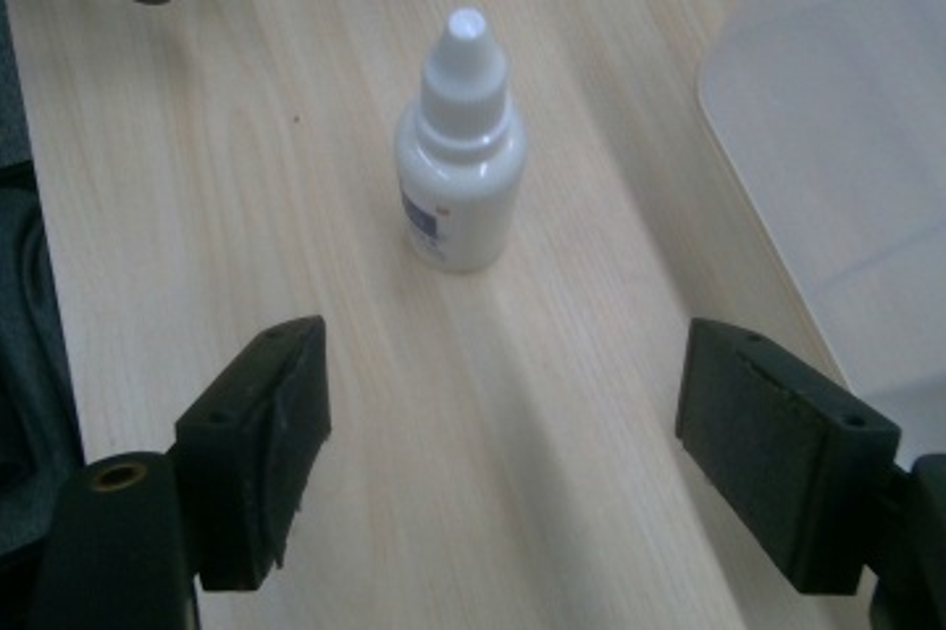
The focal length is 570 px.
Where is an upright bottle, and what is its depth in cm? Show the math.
Location: (461, 150)
Endpoints: (395, 140), (524, 140)
Apparent size = 524 − 395 = 129 px
Physical size ≈ 3.0 cm
Depth = focal length × physical size / apparent size = 570 × 3.0 / 129 = 13.3 cm
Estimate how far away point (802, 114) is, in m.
0.189
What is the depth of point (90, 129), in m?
0.186
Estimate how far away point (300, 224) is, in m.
0.178
